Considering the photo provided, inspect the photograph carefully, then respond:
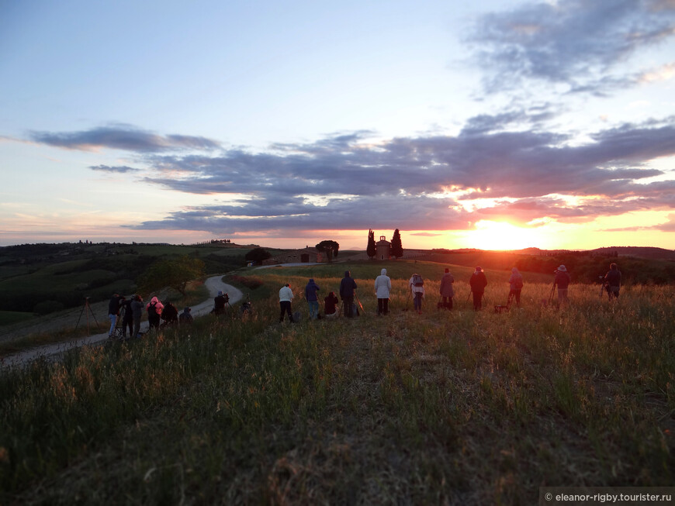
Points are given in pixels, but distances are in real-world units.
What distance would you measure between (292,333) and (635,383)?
9.09m

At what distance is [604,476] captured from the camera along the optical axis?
407 cm

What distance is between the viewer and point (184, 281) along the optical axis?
3550 centimetres

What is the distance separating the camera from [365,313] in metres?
16.6

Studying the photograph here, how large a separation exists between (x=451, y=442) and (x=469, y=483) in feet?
2.56

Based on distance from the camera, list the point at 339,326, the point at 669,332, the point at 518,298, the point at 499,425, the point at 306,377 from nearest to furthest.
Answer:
1. the point at 499,425
2. the point at 306,377
3. the point at 669,332
4. the point at 339,326
5. the point at 518,298

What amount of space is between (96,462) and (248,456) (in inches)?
75.1

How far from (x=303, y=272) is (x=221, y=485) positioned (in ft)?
186

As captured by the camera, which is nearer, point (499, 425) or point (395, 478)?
point (395, 478)

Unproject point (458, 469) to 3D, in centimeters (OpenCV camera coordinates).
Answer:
(145, 260, 426)

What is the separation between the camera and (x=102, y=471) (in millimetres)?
4488

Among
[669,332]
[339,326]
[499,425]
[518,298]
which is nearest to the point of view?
[499,425]

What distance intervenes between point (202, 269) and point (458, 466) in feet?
130

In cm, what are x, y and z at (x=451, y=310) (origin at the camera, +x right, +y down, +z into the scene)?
(511, 258, 1598)

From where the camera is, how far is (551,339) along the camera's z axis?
976 cm

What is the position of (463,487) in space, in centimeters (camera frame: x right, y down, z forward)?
(144, 268, 406)

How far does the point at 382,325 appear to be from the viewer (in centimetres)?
1347

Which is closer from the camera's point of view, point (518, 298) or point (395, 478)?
point (395, 478)

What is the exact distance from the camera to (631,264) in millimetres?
47375

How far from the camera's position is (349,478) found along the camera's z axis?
418 centimetres

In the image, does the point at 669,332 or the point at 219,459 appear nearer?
the point at 219,459

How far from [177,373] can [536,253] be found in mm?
86068

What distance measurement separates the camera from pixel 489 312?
590 inches
